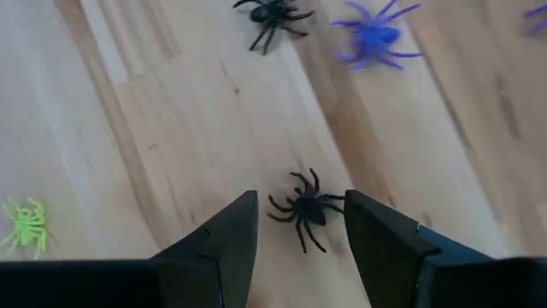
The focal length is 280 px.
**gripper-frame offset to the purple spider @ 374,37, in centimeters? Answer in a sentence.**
Measured from the fingertips in gripper coordinates, the purple spider @ 374,37 lies 2.8 cm right, 6.1 cm up and 2.5 cm forward.

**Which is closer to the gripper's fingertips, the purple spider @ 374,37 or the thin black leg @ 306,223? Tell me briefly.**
The thin black leg.

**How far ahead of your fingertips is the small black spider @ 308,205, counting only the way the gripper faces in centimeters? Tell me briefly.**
Approximately 0.8 cm.

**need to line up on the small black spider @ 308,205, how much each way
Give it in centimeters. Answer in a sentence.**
The offset is 0.3 cm right and 0.7 cm down.

